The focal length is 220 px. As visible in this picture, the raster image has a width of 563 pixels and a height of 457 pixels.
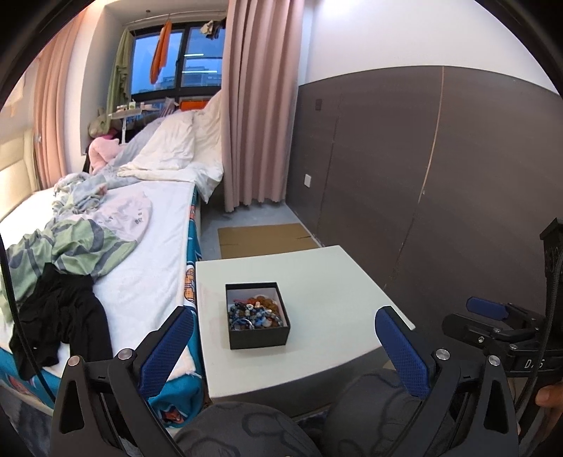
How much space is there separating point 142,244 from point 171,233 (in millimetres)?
109

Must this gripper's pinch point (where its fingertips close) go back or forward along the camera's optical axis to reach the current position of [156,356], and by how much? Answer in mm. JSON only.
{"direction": "back", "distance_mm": 61}

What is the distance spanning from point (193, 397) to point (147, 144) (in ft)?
5.845

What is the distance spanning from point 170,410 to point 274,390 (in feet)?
0.597

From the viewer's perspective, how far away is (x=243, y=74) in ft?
4.173

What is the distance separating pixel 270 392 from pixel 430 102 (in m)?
1.027

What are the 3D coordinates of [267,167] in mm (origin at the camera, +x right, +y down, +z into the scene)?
(-137, -682, 1826)

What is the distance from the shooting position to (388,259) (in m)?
0.929

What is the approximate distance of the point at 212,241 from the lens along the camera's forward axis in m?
1.459

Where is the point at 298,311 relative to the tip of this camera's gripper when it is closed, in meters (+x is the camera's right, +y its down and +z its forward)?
(0.033, 0.109, 0.316)

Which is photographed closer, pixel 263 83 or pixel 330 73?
pixel 330 73

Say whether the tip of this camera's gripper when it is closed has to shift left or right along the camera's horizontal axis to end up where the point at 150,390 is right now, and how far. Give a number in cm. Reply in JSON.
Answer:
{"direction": "left", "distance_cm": 5.2}

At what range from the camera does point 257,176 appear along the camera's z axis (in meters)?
1.851

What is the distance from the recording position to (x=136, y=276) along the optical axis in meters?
0.453

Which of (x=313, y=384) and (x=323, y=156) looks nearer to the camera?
(x=313, y=384)

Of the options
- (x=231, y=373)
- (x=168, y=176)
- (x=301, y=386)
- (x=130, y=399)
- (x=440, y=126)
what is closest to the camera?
(x=130, y=399)

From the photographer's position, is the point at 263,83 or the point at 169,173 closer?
the point at 169,173

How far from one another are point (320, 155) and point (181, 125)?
1161 mm

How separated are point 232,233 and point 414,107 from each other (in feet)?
4.606

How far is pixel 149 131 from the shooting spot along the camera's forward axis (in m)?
1.421

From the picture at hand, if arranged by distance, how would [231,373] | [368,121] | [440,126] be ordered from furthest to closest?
[368,121]
[440,126]
[231,373]

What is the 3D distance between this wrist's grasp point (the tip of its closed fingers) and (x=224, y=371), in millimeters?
264

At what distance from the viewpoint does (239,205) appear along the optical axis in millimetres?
2004

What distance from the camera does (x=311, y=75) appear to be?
143.7cm

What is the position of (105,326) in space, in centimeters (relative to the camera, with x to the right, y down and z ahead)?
(-35.3, 16.2, 30.0)

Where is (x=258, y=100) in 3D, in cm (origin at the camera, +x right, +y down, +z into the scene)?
(-19.5, -115.6, 144.9)

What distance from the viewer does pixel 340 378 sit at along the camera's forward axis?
14.72 inches
